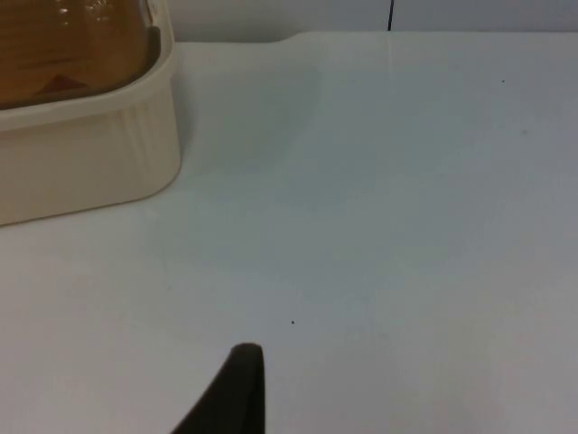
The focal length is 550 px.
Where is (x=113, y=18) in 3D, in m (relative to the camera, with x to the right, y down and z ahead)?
(-0.136, -0.167, 0.433)

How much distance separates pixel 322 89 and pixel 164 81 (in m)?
0.248

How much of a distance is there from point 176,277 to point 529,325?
29.3 cm

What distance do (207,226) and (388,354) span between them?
205 millimetres

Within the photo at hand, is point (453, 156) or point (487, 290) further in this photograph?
point (453, 156)

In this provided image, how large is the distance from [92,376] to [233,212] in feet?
0.631

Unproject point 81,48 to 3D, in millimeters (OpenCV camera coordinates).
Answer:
(-154, -138, 416)

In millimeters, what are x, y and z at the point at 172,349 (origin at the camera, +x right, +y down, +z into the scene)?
(-90, 92, 434)

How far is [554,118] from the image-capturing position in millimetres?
609

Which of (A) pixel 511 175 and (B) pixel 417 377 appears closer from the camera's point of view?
(B) pixel 417 377

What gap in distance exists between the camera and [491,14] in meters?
0.715

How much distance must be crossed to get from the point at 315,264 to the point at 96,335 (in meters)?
0.191

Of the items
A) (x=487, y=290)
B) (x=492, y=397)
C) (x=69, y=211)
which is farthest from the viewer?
(x=69, y=211)

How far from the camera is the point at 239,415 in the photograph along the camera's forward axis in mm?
84

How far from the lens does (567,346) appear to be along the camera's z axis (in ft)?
1.404

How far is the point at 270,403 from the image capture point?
0.404 metres

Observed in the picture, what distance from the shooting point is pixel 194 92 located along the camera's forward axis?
65.6cm

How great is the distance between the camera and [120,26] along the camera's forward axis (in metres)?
0.438

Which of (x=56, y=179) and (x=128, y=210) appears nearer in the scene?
(x=56, y=179)

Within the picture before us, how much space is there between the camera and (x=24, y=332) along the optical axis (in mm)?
448

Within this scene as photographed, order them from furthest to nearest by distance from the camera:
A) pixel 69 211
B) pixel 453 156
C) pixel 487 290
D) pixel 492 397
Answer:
1. pixel 453 156
2. pixel 69 211
3. pixel 487 290
4. pixel 492 397

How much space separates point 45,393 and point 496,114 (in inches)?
20.57

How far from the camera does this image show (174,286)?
47.3 cm
